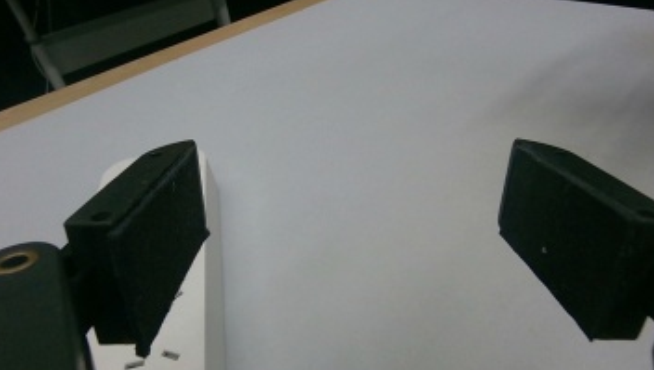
(1) distance camera the surface at (x=340, y=198)
(Unit: inches)
Solution: Roughly 10.8 in.
(2) Determine whether the surface at (x=584, y=352) or the surface at (x=52, y=140) is closer to the camera.
Solution: Looks like the surface at (x=584, y=352).
(3) Of the two, the surface at (x=430, y=108) and the surface at (x=446, y=346), which is closest to the camera?
Solution: The surface at (x=446, y=346) is nearer the lens.
(4) How far is the surface at (x=275, y=303) from me, looking through this camera in inches?
Solution: I'd say 8.5 in.
(5) need distance the surface at (x=340, y=198) to the surface at (x=584, y=352)
(Unit: inches)
Solution: About 6.2 in.
(6) Tell me the distance from the viewpoint to the surface at (x=411, y=335). (Unit: inches)
Solution: Its depth is about 7.7 in.
(7) Straight-line distance, the surface at (x=275, y=303) to the surface at (x=411, y=335) in inches?
Solution: They're about 2.8 in apart.
